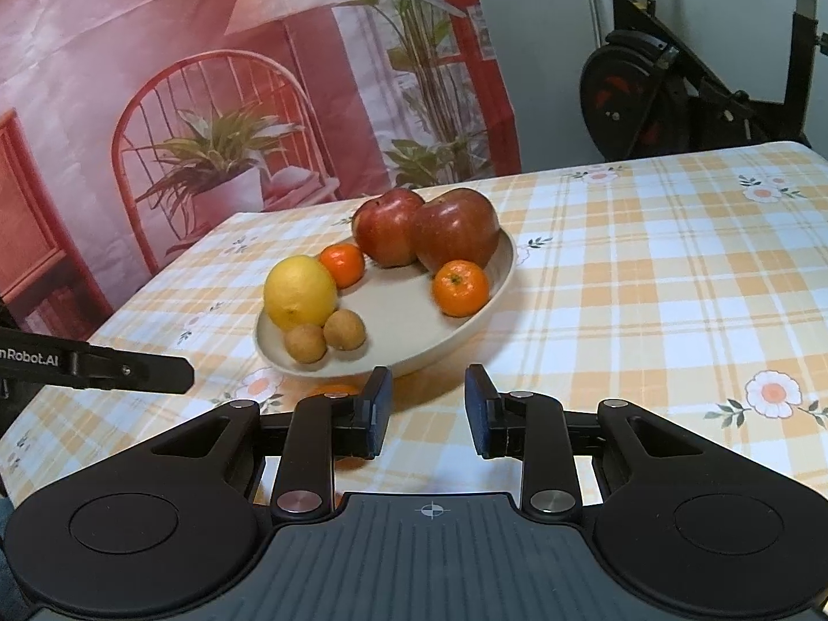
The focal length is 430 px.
- If the similar fruit at (461,283) and the yellow lemon swapped places, which way would the similar fruit at (461,283) have to move across the image, right or left? Answer in JSON.
- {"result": "left"}
- If a robot sorting these two by position mixed up its rule and ordered them left-to-right instead of right-to-left, which comes first, the yellow lemon or the similar fruit at (461,283)? Answer in JSON.
- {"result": "the yellow lemon"}
